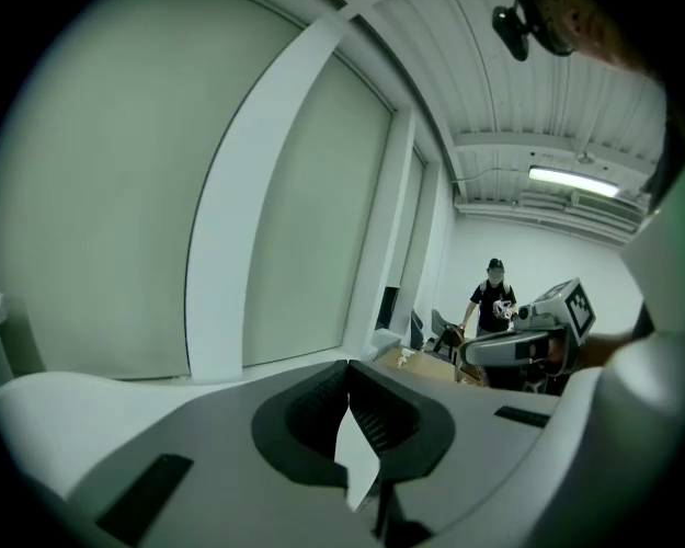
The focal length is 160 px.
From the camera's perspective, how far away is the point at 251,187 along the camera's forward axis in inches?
20.55

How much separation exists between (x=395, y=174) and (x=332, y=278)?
0.969 metres

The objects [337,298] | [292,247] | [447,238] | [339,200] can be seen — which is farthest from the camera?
[447,238]

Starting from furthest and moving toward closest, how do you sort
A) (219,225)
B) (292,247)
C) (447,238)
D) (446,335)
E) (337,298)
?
1. (447,238)
2. (446,335)
3. (337,298)
4. (292,247)
5. (219,225)

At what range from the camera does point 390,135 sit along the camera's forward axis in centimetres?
122.3

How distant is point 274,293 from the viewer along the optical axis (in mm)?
851

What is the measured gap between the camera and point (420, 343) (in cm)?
126.6

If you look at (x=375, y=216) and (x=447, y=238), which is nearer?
(x=375, y=216)

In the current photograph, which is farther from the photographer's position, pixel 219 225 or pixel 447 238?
pixel 447 238

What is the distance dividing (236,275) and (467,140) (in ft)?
8.596

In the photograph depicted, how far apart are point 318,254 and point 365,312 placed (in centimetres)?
57.7

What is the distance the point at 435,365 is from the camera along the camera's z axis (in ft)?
3.461

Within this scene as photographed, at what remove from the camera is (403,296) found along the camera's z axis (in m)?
1.926

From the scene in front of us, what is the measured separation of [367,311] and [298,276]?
1.959 ft

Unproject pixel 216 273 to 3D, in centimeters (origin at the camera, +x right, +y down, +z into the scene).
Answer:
(-44.0, -0.3, 49.9)

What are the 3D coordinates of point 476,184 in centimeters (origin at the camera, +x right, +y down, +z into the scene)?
(236.3, -160.0, 225.0)

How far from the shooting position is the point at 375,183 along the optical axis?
125.8 cm

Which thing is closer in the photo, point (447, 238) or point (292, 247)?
point (292, 247)

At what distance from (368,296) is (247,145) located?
114.2cm

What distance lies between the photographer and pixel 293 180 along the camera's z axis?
79.1 centimetres

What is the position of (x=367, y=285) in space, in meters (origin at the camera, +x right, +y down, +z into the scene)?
(0.193, 0.088, 1.251)

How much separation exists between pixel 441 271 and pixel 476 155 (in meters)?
1.856

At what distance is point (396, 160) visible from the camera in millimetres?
1185
